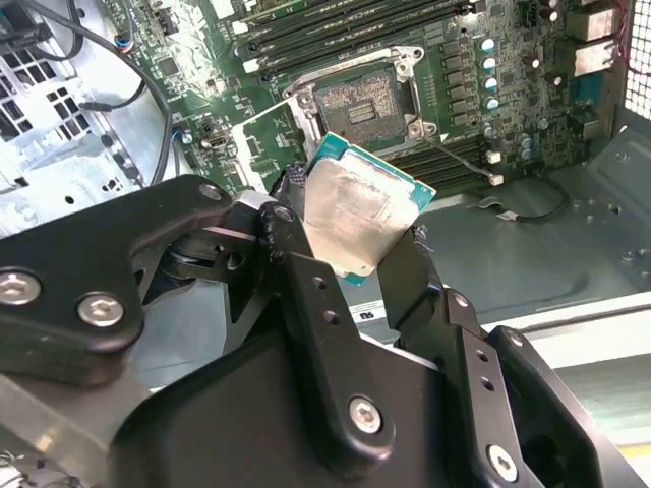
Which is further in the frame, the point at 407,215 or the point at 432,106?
the point at 432,106

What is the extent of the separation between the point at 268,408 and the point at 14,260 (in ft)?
0.15

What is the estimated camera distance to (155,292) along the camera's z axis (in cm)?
9.4

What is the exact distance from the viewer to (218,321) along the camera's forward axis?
0.30 metres

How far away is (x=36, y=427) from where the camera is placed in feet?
0.18

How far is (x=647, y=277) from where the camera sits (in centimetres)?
21.1

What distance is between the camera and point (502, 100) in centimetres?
29.1

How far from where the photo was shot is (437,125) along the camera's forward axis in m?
0.30

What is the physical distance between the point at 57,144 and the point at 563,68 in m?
0.35

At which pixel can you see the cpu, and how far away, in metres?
[356, 203], 0.143 metres

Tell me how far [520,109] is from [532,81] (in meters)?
0.02

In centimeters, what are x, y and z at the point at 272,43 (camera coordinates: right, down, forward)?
(-3.5, -13.4, 26.9)

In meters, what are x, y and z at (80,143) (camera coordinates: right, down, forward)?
(-0.181, -0.073, 0.298)

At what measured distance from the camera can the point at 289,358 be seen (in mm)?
74

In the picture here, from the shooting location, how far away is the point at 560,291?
233 mm

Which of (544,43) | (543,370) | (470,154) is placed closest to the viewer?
(543,370)

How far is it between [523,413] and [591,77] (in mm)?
269
